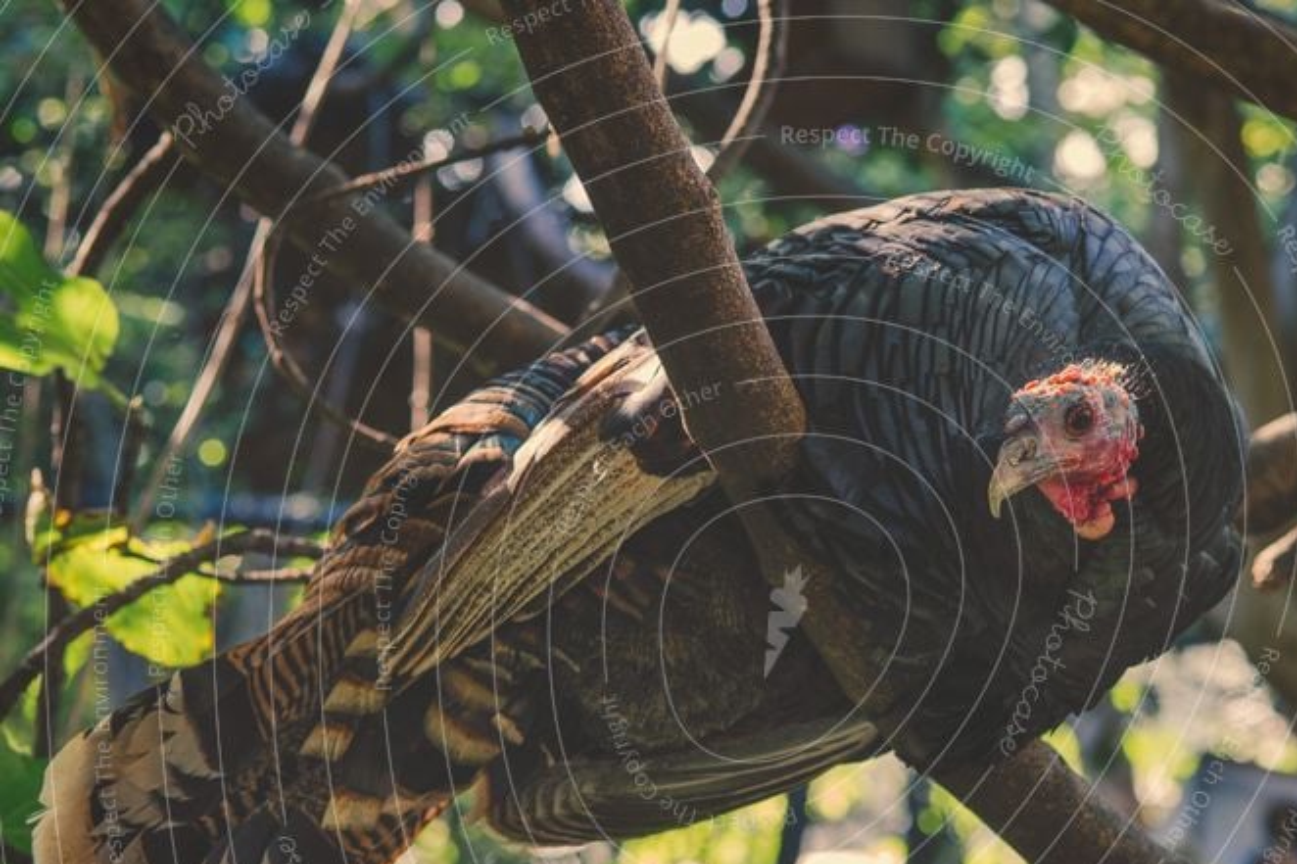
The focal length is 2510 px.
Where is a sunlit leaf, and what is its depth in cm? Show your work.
Location: (116, 569)
Endpoints: (44, 526), (212, 645)
Size in pixels = √((212 − 44)² + (645 − 526)²) = 206 px
Real size ≈ 13.8 cm
Depth = focal length × real size ÷ size in pixels = 2510 × 13.8 ÷ 206 = 168.1 cm
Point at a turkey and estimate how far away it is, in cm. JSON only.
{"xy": [661, 602], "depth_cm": 147.4}
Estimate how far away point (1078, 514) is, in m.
1.427
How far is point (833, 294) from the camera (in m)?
1.443
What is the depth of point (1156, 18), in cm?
165.4
